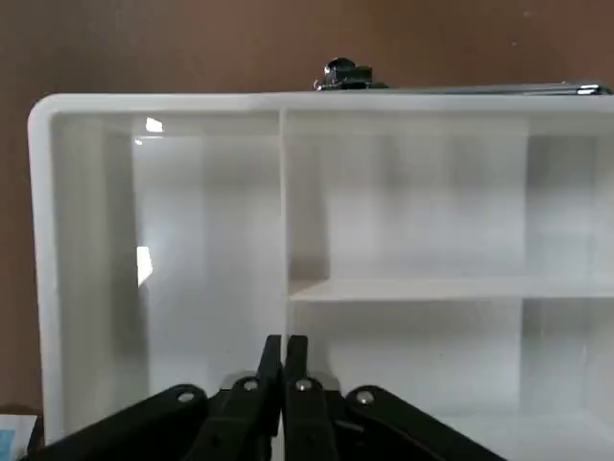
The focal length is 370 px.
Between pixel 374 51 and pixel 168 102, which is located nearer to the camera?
pixel 168 102

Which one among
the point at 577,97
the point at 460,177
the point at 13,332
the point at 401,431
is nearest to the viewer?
the point at 401,431

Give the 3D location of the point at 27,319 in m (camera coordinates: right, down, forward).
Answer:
(-0.203, 0.060, 0.266)

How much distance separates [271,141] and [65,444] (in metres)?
0.12

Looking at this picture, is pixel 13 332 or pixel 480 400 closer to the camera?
pixel 480 400

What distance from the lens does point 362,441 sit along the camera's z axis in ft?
0.33

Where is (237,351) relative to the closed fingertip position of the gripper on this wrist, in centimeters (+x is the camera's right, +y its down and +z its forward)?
(-2.4, 0.2, 1.4)

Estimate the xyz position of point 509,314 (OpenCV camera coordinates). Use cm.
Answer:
(9.0, 3.5, 16.6)

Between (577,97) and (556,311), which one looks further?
(556,311)

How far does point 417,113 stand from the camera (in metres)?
0.14

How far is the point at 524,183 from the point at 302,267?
0.10 meters

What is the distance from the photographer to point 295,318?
0.17 metres

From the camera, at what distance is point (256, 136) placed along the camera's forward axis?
16.1 cm

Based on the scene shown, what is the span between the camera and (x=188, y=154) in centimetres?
16.4

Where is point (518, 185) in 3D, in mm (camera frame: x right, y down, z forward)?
(92, -22, 163)

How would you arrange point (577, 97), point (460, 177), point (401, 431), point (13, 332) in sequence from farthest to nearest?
1. point (13, 332)
2. point (460, 177)
3. point (577, 97)
4. point (401, 431)

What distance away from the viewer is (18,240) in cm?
26.5

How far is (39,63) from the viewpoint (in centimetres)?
26.6

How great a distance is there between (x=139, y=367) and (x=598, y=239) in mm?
212

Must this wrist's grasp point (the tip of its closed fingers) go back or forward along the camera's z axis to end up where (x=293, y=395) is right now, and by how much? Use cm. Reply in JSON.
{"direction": "back", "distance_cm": 5.1}

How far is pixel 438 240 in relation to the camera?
0.543 ft

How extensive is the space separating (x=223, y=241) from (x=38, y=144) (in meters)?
0.08

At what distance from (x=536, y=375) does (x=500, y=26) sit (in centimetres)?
26.6

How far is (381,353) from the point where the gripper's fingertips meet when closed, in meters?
0.04

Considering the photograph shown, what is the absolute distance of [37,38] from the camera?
266 millimetres

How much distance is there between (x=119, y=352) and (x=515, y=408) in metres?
0.18

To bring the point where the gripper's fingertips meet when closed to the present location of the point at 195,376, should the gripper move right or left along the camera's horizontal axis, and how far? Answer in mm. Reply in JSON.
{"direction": "left", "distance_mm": 44}
